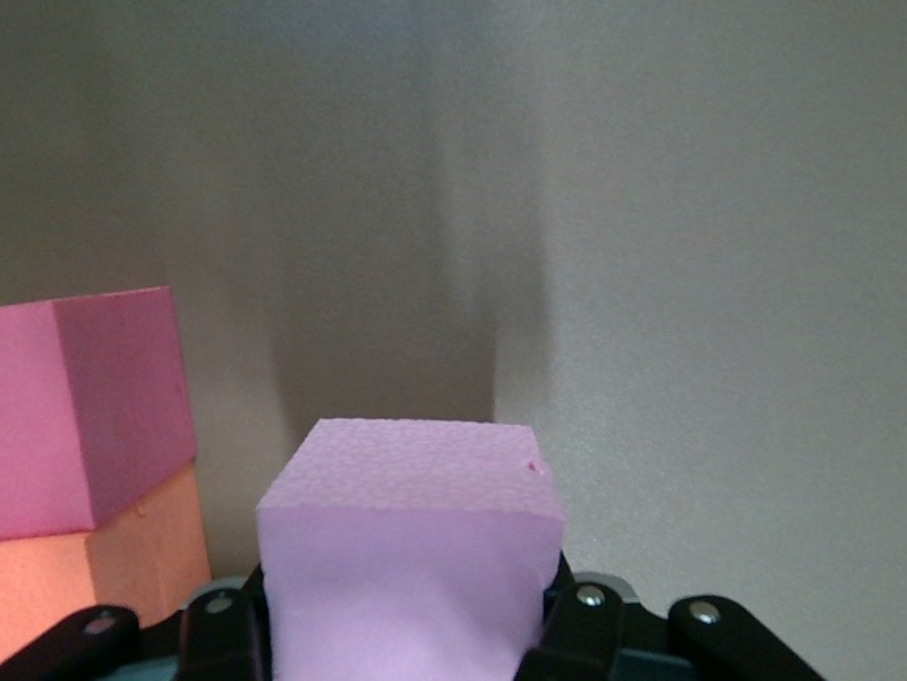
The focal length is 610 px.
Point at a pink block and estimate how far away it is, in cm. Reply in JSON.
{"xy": [71, 422], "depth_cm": 15.1}
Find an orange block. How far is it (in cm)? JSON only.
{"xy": [143, 563], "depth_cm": 17.6}
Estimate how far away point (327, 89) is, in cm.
20.0
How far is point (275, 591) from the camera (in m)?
0.120
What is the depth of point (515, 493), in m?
0.129
